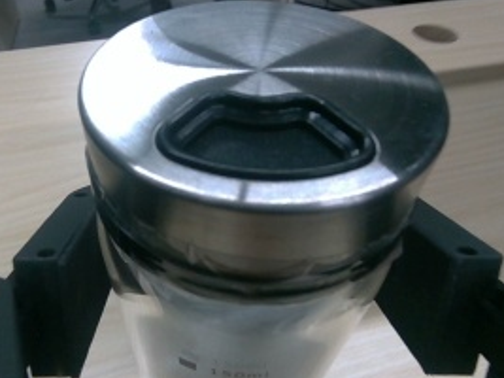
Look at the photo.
How broad is the brushed steel lid?
A: 2.0 in
B: 1.1 in
A
Please tell me the depth of the brushed steel lid as seen from the camera.
A: 15.5 in
B: 2.6 in
C: 8.5 in
D: 4.7 in
B
